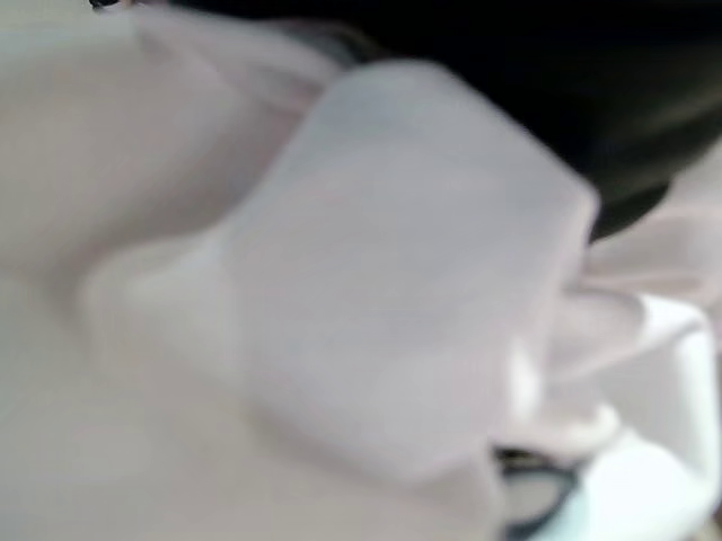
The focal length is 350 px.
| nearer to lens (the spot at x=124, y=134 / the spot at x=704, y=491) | the spot at x=124, y=134 |
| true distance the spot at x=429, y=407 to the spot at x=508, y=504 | 4.8 centimetres |
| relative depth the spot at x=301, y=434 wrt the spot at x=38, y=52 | -2.3 centimetres |
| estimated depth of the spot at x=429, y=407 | 5.7 centimetres |
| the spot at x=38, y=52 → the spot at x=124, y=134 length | 5.3 centimetres |
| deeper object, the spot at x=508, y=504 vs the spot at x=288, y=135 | the spot at x=508, y=504 |
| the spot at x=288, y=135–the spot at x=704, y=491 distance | 13.6 centimetres |
